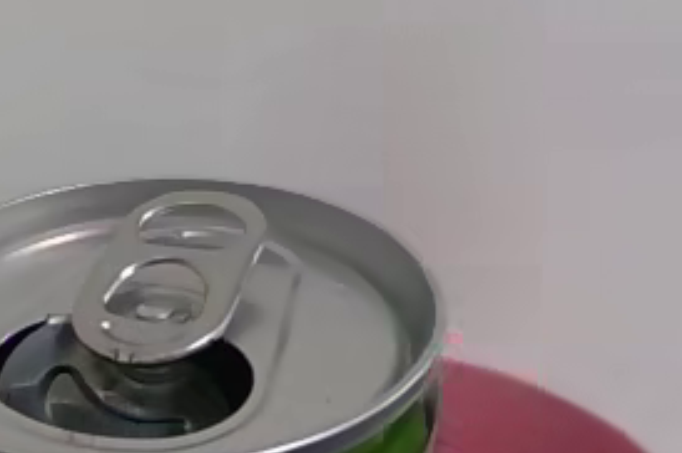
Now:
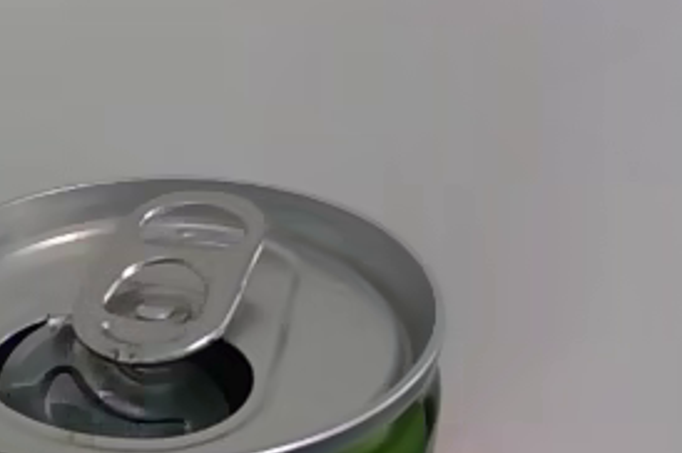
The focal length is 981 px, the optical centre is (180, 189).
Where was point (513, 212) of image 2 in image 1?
[464, 151]
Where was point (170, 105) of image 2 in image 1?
[217, 37]
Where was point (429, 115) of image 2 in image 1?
[397, 69]
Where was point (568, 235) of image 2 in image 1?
[510, 176]
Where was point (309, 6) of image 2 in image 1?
out of view
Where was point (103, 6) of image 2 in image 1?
out of view
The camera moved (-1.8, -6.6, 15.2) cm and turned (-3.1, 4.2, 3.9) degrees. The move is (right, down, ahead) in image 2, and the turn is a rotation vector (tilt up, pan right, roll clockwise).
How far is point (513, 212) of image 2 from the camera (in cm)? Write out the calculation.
In image 1: (464, 151)
Lens distortion: small
Corrected for the turn = (464, 151) rotated by (3.1, -4.2, -3.9) degrees = (384, 82)
Disparity in y = 82 - 212 = -130 px
Pixels from centre = 82 - 189 = -107 px
Depth = (focal length · move down - pixels from centre · move ahead) / disparity = (981 · (-6.6) - (-107) · 15.2) / (-130) = (-6474.6 - (-1626.4)) / (-130) = -4848.2 / (-130) = 37.3 cm
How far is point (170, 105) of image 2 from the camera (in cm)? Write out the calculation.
In image 1: (217, 37)
Lens distortion: small
Corrected for the turn = (217, 37) rotated by (3.1, -4.2, -3.9) degrees = (133, -18)
Disparity in y = -18 - 105 = -123 px
Pixels from centre = -18 - 189 = -207 px
Depth = (focal length · move down - pixels from centre · move ahead) / disparity = (981 · (-6.6) - (-207) · 15.2) / (-123) = (-6474.6 - (-3146.4)) / (-123) = -3328.2 / (-123) = 27.1 cm
